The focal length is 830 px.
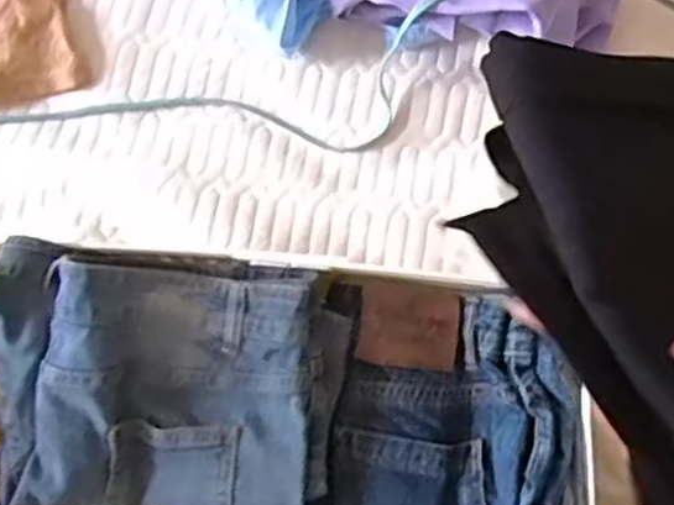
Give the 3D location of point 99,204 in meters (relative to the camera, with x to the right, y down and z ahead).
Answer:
(-0.210, -0.044, 0.760)

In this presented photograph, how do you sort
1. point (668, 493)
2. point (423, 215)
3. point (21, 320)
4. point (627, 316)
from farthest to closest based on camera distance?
point (423, 215) > point (21, 320) > point (627, 316) > point (668, 493)

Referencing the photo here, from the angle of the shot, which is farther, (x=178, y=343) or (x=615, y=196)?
(x=178, y=343)

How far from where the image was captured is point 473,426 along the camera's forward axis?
63.8 cm

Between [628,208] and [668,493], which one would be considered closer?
[668,493]

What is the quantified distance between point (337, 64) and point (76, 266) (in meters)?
0.32

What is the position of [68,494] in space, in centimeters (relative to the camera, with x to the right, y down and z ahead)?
(-18.3, 16.6, 59.8)

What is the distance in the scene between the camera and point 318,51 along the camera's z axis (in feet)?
2.52

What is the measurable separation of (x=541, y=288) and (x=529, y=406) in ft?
0.77

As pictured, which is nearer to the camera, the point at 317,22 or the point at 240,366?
the point at 240,366

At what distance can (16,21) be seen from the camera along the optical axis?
29.93 inches

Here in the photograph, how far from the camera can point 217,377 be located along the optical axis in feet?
2.00

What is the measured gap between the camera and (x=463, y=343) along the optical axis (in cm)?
64.3

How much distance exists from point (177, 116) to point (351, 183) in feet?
0.57

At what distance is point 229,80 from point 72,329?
0.971ft

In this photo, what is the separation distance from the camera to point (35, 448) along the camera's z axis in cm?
59.2

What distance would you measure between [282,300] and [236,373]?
0.06m

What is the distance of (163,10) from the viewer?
776 millimetres

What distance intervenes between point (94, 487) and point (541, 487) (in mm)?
308

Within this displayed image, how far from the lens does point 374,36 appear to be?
767 mm

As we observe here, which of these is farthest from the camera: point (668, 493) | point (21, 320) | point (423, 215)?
point (423, 215)

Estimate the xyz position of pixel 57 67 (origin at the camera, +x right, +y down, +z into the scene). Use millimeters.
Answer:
(-252, -169, 768)

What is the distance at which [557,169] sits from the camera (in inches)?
15.41
